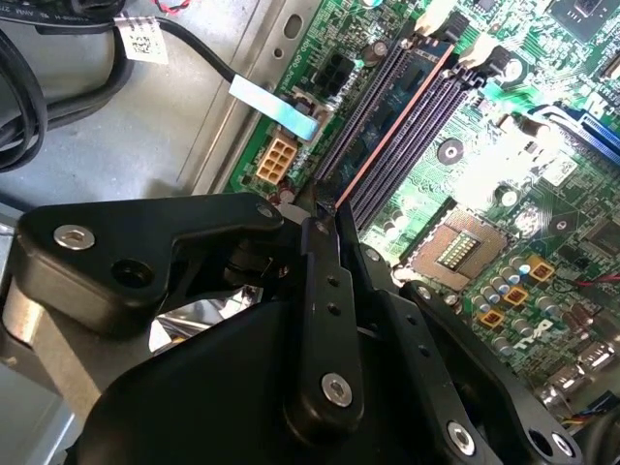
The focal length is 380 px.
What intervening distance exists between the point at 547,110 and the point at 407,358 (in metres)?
0.130

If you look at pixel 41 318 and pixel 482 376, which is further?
pixel 482 376

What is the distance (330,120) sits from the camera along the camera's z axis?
0.159 meters

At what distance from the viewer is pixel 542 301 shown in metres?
0.215

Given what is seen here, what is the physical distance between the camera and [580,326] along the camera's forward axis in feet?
0.745

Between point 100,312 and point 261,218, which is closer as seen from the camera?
point 100,312

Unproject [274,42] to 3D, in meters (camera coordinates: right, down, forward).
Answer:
(-0.014, -0.078, 0.157)

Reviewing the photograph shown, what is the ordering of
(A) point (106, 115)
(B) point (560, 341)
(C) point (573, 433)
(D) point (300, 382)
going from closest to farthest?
(D) point (300, 382)
(A) point (106, 115)
(C) point (573, 433)
(B) point (560, 341)

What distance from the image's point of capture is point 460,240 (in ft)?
0.637

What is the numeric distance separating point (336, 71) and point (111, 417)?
0.434ft

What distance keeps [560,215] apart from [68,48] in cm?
23.9

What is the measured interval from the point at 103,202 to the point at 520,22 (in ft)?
0.530

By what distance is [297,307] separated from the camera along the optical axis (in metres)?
0.086

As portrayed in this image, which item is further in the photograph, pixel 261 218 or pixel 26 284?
pixel 261 218

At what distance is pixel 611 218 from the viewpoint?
0.192m

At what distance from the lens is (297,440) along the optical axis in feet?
0.198

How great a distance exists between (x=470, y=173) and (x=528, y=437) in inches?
4.99

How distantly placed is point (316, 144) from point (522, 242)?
120 mm

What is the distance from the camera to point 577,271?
0.680 ft

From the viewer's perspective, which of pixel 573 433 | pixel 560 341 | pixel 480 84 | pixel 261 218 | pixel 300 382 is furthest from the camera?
pixel 560 341

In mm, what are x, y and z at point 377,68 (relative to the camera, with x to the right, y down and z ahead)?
(27, -65, 151)

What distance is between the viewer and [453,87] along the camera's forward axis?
5.99 inches

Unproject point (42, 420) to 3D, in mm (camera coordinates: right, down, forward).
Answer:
(-111, 79, 158)
